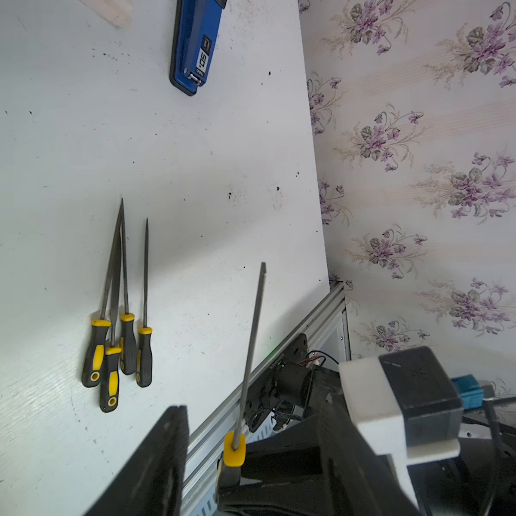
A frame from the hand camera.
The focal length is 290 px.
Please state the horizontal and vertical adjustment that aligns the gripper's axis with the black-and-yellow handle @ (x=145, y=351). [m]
left by 0.124 metres, then down by 0.151 metres
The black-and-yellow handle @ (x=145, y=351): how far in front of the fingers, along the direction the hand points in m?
0.182 metres
